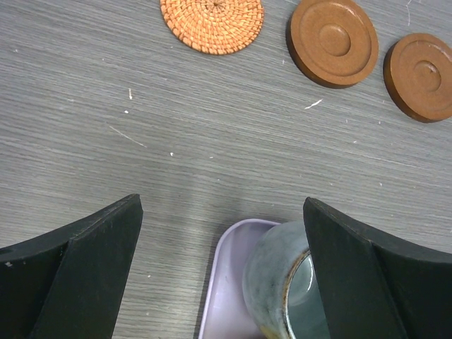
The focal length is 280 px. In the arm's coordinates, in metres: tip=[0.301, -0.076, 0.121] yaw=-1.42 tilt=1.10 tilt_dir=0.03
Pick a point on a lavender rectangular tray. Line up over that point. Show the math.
Lavender rectangular tray: pixel (227, 319)
Where the gripper would land: (194, 212)
Offset right in the image ≈ 0.032 m
Offset up in the image ≈ -0.092 m
Image right, in the arm's axes = (cos(yaw), sin(yaw)) = (cos(-1.42), sin(-1.42)) = (0.150, -0.989)
Image up, in the arm's axes = (-sin(yaw), cos(yaw)) = (0.989, 0.150)
Move = offset right · image right + offset up · image up = 0.032 · (0.150, -0.989) + (-0.092) · (0.989, 0.150) = (-0.086, -0.045) m
New position = tip + move = (0.301, -0.076) + (-0.086, -0.045) = (0.215, -0.121) m
Length of the move = √((-0.086)² + (-0.045)²) = 0.097 m
Lined up to begin with (within 0.02 m)? 0.097 ≥ 0.02, so no
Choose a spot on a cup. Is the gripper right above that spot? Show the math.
Cup: pixel (281, 294)
Where the gripper would land: (194, 212)
Offset right in the image ≈ 0.044 m
Offset up in the image ≈ -0.053 m
Image right, in the arm's axes = (cos(yaw), sin(yaw)) = (cos(-1.42), sin(-1.42)) = (0.150, -0.989)
Image up, in the arm's axes = (-sin(yaw), cos(yaw)) = (0.989, 0.150)
Move = offset right · image right + offset up · image up = 0.044 · (0.150, -0.989) + (-0.053) · (0.989, 0.150) = (-0.046, -0.051) m
New position = tip + move = (0.301, -0.076) + (-0.046, -0.051) = (0.255, -0.127) m
Length of the move = √((-0.046)² + (-0.051)²) = 0.069 m
Lined up (within 0.02 m)? 0.069 ≥ 0.02, so no
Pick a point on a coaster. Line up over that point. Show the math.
Coaster: pixel (214, 26)
Where the gripper would land: (194, 212)
Offset right in the image ≈ 0.012 m
Offset up in the image ≈ 0.184 m
Image right, in the arm's axes = (cos(yaw), sin(yaw)) = (cos(-1.42), sin(-1.42)) = (0.150, -0.989)
Image up, in the arm's axes = (-sin(yaw), cos(yaw)) = (0.989, 0.150)
Move = offset right · image right + offset up · image up = 0.012 · (0.150, -0.989) + 0.184 · (0.989, 0.150) = (0.184, 0.016) m
New position = tip + move = (0.301, -0.076) + (0.184, 0.016) = (0.485, -0.060) m
Length of the move = √(0.184² + 0.016²) = 0.185 m
Lined up to begin with (within 0.02 m)? 0.185 ≥ 0.02, so no
